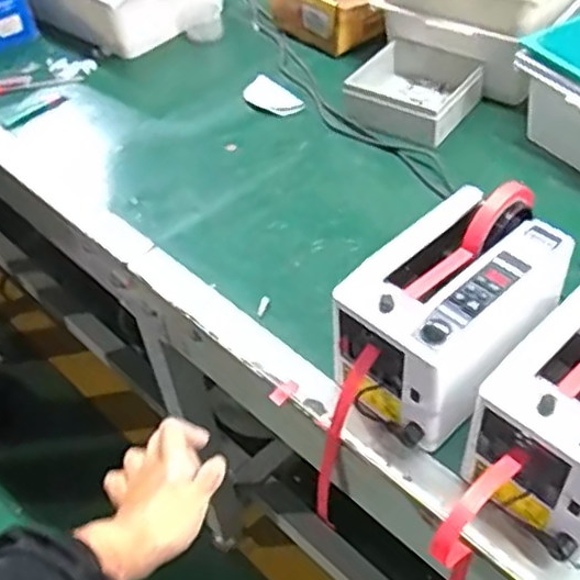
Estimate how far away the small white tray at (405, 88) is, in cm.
110.0
